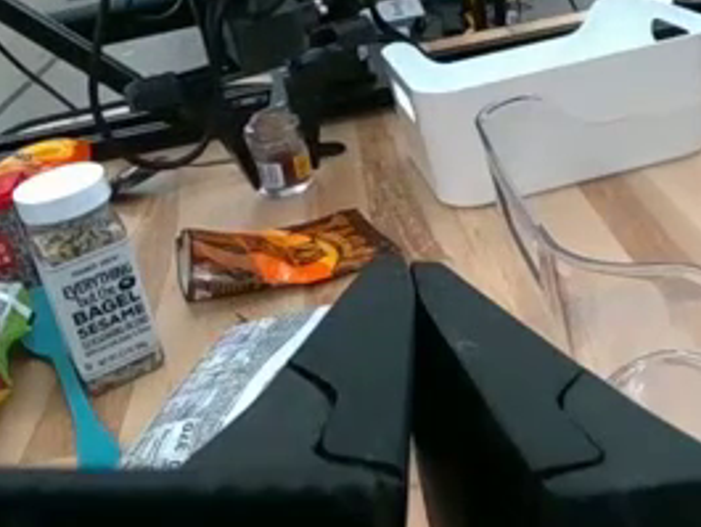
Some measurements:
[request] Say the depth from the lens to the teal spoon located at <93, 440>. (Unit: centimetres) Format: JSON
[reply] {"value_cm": 39.6}
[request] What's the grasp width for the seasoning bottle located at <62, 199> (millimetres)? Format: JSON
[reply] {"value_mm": 44}
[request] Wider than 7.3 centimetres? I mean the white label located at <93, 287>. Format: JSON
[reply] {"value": false}
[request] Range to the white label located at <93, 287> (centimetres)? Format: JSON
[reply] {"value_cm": 42.2}
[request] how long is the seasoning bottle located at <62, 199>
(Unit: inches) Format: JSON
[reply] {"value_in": 4.5}
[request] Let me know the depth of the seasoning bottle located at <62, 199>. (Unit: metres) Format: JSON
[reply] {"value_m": 0.401}
